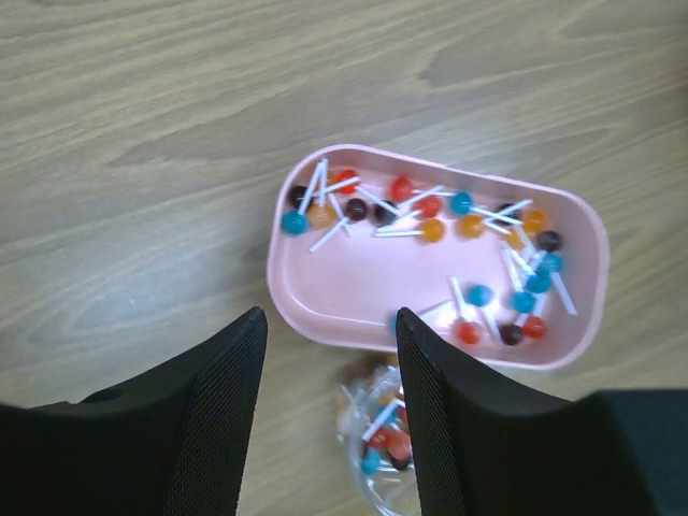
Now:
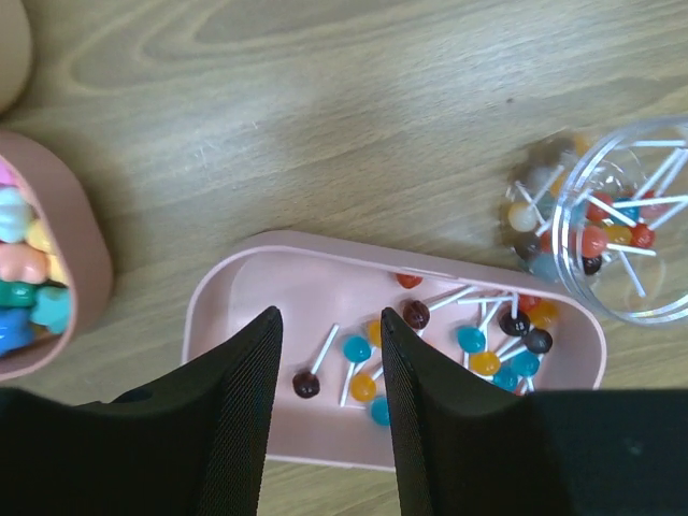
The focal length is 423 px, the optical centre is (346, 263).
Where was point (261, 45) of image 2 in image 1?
[132, 325]
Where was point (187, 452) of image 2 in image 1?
on the gripper
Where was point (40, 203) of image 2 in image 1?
out of view
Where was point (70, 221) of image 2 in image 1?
out of view
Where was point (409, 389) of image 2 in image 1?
on the gripper
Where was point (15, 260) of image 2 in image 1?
out of view
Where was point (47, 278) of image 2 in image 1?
out of view
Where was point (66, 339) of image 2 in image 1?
out of view
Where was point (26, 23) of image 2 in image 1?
out of view
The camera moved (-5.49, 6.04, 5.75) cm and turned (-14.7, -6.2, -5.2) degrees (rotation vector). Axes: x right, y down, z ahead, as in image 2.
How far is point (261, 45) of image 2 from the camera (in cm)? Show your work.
In image 1: (132, 325)
Lens distortion: small
With the camera's turn undone = (132, 325) rotated by (14.7, 6.2, 5.2) degrees = (187, 199)
Disparity in y = 199 - 45 = 154 px
Pixels from centre = 199 - 263 = -64 px
Depth = (focal length · move down - pixels from centre · move ahead) / disparity = (423 · 6.04 - (-64) · 5.75) / 154 = (2554.92 - (-368)) / 154 = 2922.92 / 154 = 19.0 cm
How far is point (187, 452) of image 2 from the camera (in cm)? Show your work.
In image 1: it moves with the camera, so can't triangulate
Estimated depth ≈ 6.0 cm
